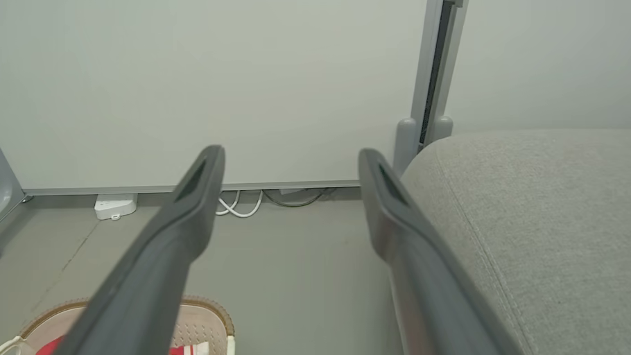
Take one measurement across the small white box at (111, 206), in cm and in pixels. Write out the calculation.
Actual size ~ 9.9 cm
Edge pixels: (94, 207), (136, 206)
Size in pixels = sqrt((136 - 94)**2 + (207 - 206)**2) = 42 px
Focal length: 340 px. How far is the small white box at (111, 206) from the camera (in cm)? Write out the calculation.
Distance from the camera = focal length * actual size / size in pixels = 340 * 9.9 / 42 = 80.1 cm
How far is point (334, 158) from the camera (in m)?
0.778
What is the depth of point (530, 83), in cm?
68.4
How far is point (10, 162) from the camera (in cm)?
78.3
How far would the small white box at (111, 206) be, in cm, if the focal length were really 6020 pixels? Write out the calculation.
Distance from the camera = focal length * actual size / size in pixels = 6020 * 9.9 / 42 = 1419.0 cm
